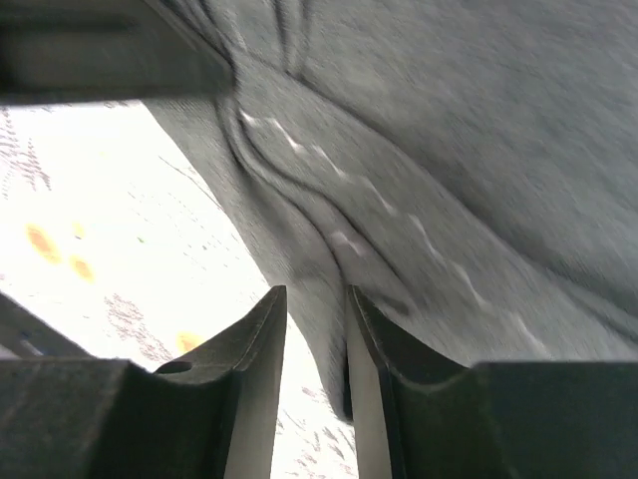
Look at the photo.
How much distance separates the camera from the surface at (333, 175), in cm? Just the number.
15.3
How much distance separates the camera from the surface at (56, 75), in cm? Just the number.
11.8
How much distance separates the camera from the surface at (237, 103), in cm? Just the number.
15.4
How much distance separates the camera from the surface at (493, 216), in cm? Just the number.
13.8
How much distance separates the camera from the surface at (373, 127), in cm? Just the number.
14.1
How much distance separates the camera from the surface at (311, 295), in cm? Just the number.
17.8
